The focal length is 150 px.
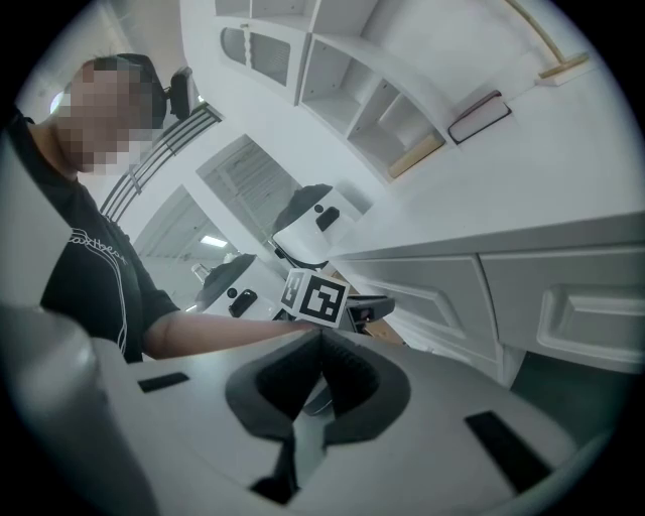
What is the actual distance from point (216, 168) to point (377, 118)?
2102 mm

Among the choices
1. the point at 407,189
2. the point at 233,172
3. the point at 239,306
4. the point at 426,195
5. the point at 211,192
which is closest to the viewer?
the point at 426,195

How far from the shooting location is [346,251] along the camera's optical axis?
30.0 cm

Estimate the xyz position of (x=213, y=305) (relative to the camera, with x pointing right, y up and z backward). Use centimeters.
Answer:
(-56.8, -25.9, -67.5)

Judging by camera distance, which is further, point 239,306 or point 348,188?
point 348,188

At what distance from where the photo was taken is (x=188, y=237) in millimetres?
2361

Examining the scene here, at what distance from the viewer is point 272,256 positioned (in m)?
1.520

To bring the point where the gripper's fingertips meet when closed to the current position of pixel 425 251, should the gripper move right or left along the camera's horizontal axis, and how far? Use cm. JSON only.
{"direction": "right", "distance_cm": 9.9}

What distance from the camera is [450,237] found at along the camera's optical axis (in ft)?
0.291

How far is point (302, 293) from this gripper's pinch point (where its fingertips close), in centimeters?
8.3

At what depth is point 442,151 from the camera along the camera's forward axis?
0.921 ft

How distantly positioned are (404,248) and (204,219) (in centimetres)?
330.5

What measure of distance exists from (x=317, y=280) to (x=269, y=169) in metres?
3.447

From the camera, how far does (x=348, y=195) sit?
1.151 metres

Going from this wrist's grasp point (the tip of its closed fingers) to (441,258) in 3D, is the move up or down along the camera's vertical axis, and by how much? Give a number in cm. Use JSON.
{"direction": "up", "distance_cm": 5.1}

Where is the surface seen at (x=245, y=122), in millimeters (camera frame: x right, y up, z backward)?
(-850, 1486, -1254)

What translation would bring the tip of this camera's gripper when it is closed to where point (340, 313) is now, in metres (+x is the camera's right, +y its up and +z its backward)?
(0.031, -0.024, -0.087)

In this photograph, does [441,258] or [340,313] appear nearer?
[441,258]

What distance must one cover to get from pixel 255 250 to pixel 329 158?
1.098 metres

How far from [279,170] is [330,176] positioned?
8.683 ft

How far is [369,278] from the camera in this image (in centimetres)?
30.1

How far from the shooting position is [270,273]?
2.914 feet

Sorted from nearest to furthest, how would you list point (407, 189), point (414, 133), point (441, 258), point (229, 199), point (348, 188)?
point (441, 258) < point (407, 189) < point (414, 133) < point (348, 188) < point (229, 199)

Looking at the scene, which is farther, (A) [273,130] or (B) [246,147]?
(B) [246,147]

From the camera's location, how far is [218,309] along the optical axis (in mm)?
681

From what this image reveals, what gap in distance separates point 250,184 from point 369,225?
3278 mm

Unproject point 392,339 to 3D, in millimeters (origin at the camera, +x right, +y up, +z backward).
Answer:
(334, -393, -631)
